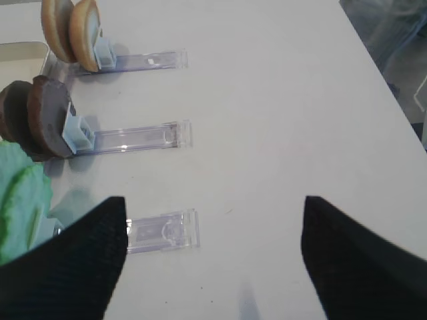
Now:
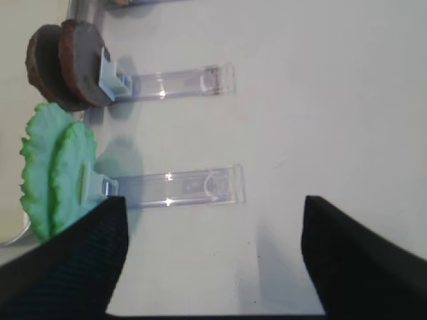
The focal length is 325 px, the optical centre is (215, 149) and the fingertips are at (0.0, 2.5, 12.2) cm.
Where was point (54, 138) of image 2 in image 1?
[12, 173]
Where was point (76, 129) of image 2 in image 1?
[35, 170]
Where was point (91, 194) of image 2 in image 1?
[40, 237]
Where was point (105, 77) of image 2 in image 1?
[69, 128]
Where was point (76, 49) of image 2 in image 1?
[44, 99]
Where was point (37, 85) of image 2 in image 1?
[1, 131]
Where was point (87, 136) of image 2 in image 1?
[45, 181]
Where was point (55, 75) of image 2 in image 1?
[20, 124]
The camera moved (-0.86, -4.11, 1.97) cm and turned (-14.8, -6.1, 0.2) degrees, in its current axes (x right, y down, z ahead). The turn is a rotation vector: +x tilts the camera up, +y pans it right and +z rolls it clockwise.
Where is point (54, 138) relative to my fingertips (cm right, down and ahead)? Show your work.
Same point in image 1: (12, 173)
Lens distortion: small
With the camera's turn undone = (12, 173) rotated by (14.8, 6.1, -0.2) degrees = (55, 90)
Disparity in y = 90 - 138 = -48 px
Pixels from centre = 90 - 149 = -59 px
Depth = (focal length × move down - pixels from centre × move ahead) / disparity = (325 × (-4.11) - (-59) × 1.97) / (-48) = (-1335.75 - (-116.23)) / (-48) = -1219.52 / (-48) = 25.4 cm
Right of the camera = (x - centre x) × depth / focal length = (54 - 215) × 25.4 / 325 = -12.6 cm
Down from the camera = (y - centre y) × depth / focal length = (138 - 149) × 25.4 / 325 = -0.9 cm
Offset = (right, down, depth) - fingertips = (-12.6, -0.9, 25.4) - (0.0, 2.5, 12.2) = (-12.6, -3.4, 13.2) cm
Would closing now pinch that exact spot? no
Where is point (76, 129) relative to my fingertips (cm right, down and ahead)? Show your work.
Same point in image 1: (35, 170)
Lens distortion: small
With the camera's turn undone = (35, 170) rotated by (14.8, 6.1, -0.2) degrees = (75, 87)
Disparity in y = 87 - 129 = -42 px
Pixels from centre = 87 - 149 = -62 px
Depth = (focal length × move down - pixels from centre × move ahead) / disparity = (325 × (-4.11) - (-62) × 1.97) / (-42) = (-1335.75 - (-122.14)) / (-42) = -1213.61 / (-42) = 28.9 cm
Right of the camera = (x - centre x) × depth / focal length = (76 - 215) × 28.9 / 325 = -12.4 cm
Down from the camera = (y - centre y) × depth / focal length = (129 - 149) × 28.9 / 325 = -1.8 cm
Offset = (right, down, depth) - fingertips = (-12.4, -1.8, 28.9) - (0.0, 2.5, 12.2) = (-12.4, -4.3, 16.7) cm
Would closing now pinch that exact spot? no
